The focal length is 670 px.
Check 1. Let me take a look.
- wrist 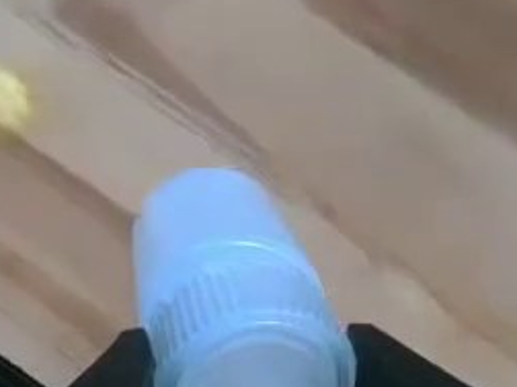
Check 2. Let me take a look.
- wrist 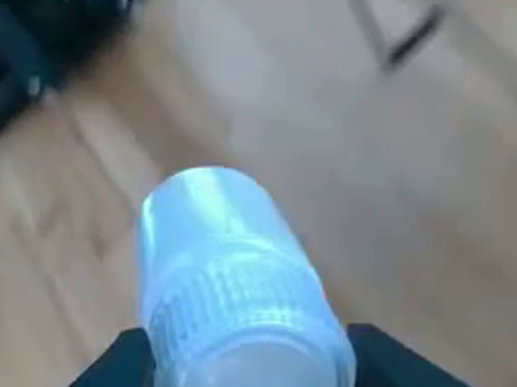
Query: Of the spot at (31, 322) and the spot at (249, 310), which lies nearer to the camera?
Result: spot at (249, 310)
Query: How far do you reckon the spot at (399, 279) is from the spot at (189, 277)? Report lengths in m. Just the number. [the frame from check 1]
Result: 0.120
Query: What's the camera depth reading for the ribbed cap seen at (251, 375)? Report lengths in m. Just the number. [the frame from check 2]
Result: 0.097
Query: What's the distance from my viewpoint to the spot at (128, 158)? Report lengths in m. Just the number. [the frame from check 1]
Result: 0.219
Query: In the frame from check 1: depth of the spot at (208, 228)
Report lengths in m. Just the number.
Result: 0.124
